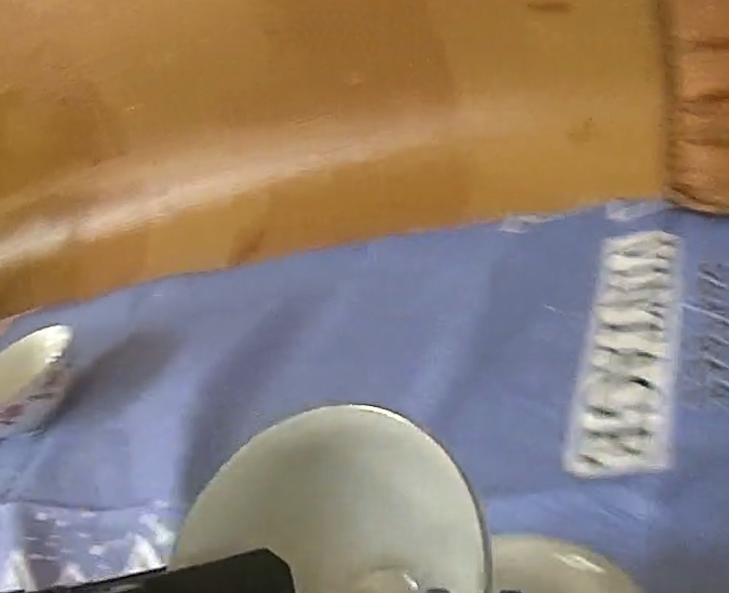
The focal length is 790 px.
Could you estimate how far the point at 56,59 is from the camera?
0.582 meters

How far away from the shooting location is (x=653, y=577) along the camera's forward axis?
0.223 metres

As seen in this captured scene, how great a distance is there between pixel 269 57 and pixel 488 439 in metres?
0.333

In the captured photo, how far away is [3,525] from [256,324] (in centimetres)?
18.4

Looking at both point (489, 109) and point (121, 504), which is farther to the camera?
point (489, 109)

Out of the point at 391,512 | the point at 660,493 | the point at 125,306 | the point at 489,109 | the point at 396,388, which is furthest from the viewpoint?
the point at 125,306

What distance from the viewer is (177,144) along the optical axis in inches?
23.49

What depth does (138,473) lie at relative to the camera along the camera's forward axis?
380 millimetres

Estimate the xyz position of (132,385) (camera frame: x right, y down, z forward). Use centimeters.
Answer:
(-13.8, 4.9, 46.2)

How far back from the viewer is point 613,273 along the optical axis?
1.242 ft

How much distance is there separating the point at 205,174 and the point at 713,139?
0.360 m

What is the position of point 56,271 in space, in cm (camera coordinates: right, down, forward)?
(-27.1, -2.8, 67.6)

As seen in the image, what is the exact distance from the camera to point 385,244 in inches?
19.27

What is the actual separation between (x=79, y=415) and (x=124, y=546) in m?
0.142

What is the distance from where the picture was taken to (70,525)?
1.218ft

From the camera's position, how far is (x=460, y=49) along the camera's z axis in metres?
0.487

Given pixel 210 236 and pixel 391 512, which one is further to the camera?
pixel 210 236

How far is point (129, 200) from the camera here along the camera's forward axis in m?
0.636

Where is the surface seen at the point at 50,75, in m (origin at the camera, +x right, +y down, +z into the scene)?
(-0.251, -0.181, 0.593)

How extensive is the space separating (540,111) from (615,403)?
24.9cm

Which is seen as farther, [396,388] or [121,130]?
[121,130]

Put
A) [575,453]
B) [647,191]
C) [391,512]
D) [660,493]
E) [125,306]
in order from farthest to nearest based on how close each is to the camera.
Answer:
[125,306]
[647,191]
[575,453]
[660,493]
[391,512]

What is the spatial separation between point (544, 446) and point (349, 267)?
0.218 m
